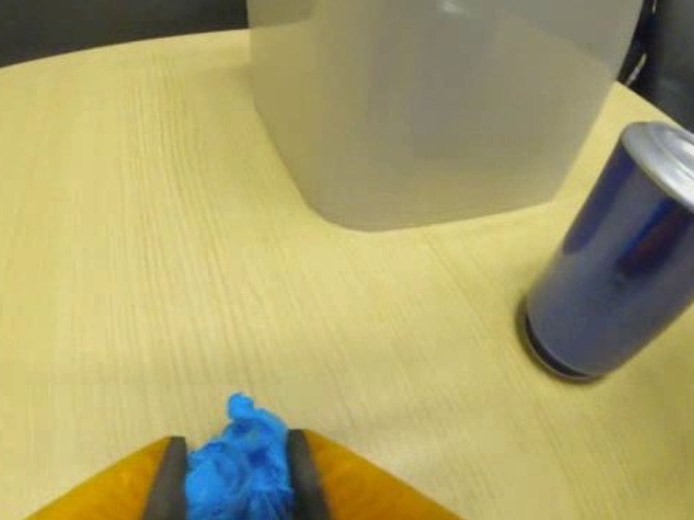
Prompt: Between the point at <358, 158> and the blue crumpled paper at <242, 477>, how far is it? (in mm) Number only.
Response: 163

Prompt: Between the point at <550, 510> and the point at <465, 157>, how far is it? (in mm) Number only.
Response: 197

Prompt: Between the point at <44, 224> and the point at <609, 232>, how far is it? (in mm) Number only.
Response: 282

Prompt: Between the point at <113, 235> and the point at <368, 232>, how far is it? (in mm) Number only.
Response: 141

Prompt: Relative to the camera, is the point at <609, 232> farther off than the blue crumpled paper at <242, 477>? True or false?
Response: true

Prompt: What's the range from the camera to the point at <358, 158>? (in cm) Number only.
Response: 21.4

